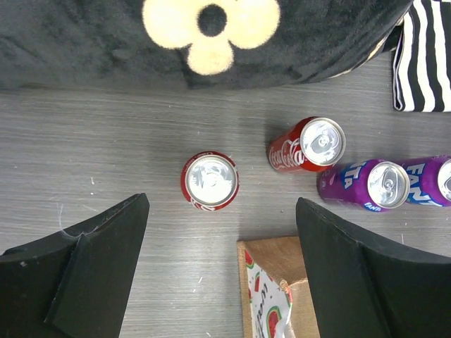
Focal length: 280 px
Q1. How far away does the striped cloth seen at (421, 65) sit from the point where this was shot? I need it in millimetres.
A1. approx. 447 mm

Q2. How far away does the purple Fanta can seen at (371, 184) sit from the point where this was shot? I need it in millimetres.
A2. approx. 312 mm

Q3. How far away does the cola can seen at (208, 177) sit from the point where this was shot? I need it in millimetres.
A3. approx. 286 mm

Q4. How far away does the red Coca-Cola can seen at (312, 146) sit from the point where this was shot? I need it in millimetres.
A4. approx. 303 mm

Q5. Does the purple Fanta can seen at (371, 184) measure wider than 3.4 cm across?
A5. yes

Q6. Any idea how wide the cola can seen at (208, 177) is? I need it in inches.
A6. approx. 2.4 in

